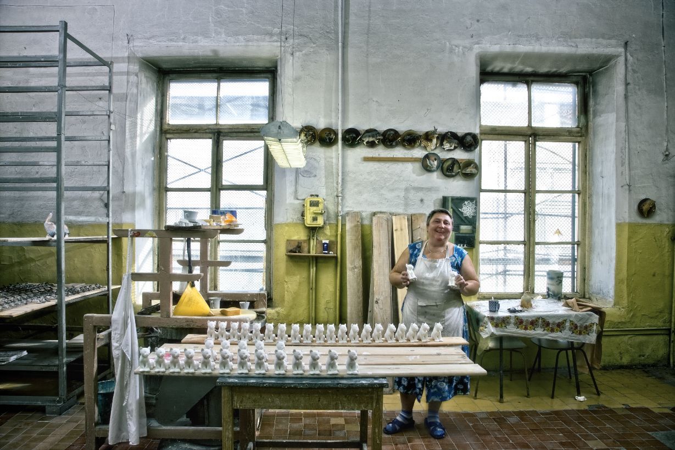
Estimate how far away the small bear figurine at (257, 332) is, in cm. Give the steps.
Edge pixels: (254, 322), (254, 342)
Actual size ≈ 14.8 cm
Apparent size = 342 - 322 = 20 px
Focal length ≈ 420 px
Distance = focal length · actual size / apparent size = 420 · 14.8 / 20 = 310.8 cm
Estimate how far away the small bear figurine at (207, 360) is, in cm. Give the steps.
Edge pixels: (206, 348), (206, 372)
Actual size ≈ 14.7 cm
Apparent size = 372 - 348 = 24 px
Distance = focal length · actual size / apparent size = 420 · 14.7 / 24 = 257.2 cm
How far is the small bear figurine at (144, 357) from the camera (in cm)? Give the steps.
Edge pixels: (145, 347), (144, 371)
Actual size ≈ 14.5 cm
Apparent size = √((145 - 144)² + (371 - 347)²) = 24 px
Distance = focal length · actual size / apparent size = 420 · 14.5 / 24 = 253.8 cm
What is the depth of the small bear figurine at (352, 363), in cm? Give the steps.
Edge pixels: (351, 349), (351, 374)
Actual size ≈ 14.8 cm
Apparent size = 374 - 349 = 25 px
Distance = focal length · actual size / apparent size = 420 · 14.8 / 25 = 248.6 cm
